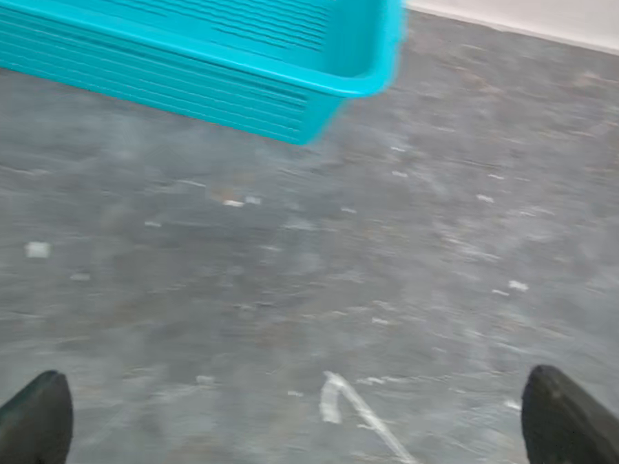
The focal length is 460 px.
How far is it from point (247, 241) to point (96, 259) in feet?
0.326

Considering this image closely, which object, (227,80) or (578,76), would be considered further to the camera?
(578,76)

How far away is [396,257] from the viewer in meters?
0.346

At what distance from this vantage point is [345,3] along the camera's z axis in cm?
43.9

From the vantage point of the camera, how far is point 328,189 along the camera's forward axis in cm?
36.3

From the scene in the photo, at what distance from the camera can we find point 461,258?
35.6 centimetres

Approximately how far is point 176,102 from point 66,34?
88 millimetres

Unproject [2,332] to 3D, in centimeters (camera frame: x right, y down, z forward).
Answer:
(-17.9, 5.3, 27.9)

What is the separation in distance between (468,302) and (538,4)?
1.197ft

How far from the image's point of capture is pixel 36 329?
0.927ft

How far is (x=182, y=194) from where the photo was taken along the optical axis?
0.339 metres

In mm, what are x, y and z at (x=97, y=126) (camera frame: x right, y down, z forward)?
(-167, -79, 352)

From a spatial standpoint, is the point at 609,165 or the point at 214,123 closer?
the point at 214,123

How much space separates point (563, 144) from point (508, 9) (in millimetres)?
185

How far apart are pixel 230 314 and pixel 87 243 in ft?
0.345

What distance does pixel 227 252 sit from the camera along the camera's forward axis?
32.5 centimetres

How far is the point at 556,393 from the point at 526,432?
1.6cm

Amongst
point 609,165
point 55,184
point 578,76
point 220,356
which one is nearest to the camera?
point 220,356

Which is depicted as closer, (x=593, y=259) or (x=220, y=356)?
(x=220, y=356)

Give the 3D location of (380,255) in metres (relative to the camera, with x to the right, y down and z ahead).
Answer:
(0.051, 0.013, 0.345)

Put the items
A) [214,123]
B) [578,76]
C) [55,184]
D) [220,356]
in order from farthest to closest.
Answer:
[578,76]
[214,123]
[55,184]
[220,356]

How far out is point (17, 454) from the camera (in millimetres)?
85

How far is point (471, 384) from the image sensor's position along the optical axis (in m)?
0.315
